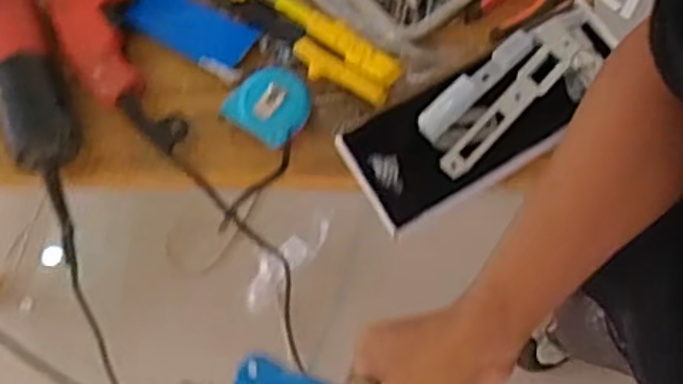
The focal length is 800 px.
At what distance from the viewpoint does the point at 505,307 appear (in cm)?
48.5

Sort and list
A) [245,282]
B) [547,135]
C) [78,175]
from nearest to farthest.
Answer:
[547,135] → [78,175] → [245,282]

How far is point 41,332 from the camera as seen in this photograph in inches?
62.08

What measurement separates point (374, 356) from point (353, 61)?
32.0 centimetres

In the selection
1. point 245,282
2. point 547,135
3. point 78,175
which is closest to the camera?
point 547,135

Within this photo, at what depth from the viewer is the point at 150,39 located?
32.19 inches

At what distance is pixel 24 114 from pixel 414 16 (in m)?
0.368

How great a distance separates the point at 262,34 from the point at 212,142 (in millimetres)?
121

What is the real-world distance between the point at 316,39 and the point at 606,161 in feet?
1.266

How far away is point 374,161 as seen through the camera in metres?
0.732

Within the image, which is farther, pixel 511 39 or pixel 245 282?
pixel 245 282

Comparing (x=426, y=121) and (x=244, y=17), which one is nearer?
(x=426, y=121)

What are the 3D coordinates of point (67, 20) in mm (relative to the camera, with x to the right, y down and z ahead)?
(-267, -171, 813)

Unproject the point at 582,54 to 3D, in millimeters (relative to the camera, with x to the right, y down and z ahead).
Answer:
(230, -130, 730)

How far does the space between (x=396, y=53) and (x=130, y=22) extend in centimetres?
27.5

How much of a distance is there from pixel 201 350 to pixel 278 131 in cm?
82.3

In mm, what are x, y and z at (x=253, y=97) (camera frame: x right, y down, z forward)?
(-81, -90, 761)

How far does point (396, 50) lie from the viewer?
74.3cm

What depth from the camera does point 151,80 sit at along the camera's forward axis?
82.0cm

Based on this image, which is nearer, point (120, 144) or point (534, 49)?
point (534, 49)

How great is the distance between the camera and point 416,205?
72.5 cm

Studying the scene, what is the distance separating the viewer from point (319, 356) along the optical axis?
50.97 inches

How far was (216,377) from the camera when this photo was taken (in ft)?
4.912
